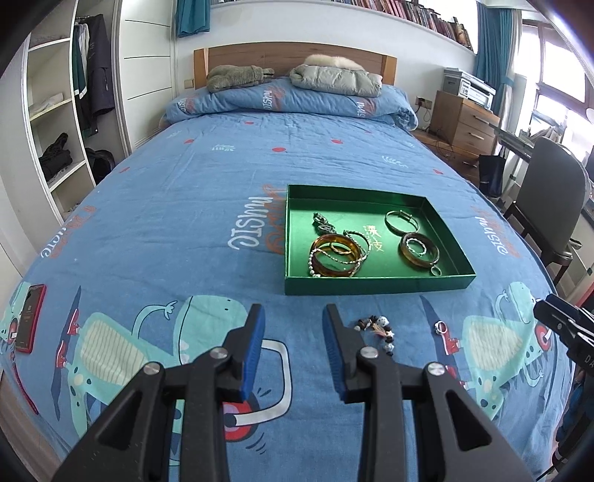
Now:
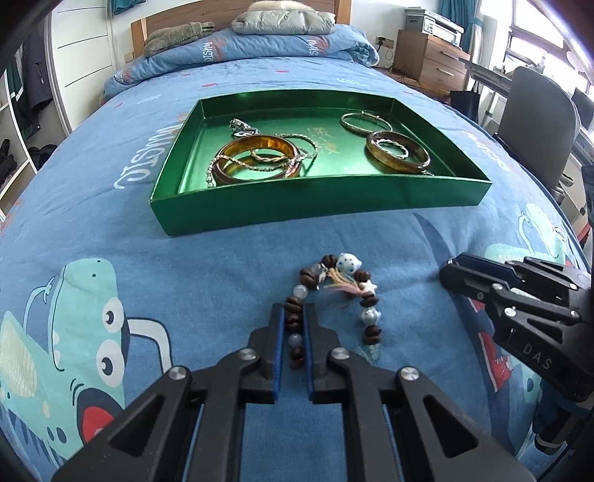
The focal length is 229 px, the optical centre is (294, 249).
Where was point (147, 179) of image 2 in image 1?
[258, 247]
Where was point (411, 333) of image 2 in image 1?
[407, 358]
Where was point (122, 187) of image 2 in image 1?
[237, 248]
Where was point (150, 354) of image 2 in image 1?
[276, 359]
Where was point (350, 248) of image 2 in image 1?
[383, 313]
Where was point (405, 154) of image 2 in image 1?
[423, 251]
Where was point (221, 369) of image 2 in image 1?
on the gripper
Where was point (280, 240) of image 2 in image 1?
[349, 306]
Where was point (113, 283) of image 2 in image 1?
[245, 317]
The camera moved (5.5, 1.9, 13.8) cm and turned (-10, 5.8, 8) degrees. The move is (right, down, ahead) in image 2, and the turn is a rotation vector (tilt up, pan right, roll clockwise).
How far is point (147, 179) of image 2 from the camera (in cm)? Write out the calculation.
In image 1: (258, 247)
Lens distortion: too large to triangulate
Depth by eye ≈ 18.6 cm
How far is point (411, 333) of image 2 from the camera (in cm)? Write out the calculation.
In image 1: (407, 358)
Lens distortion: too large to triangulate
Depth by eye ≈ 11.4 cm
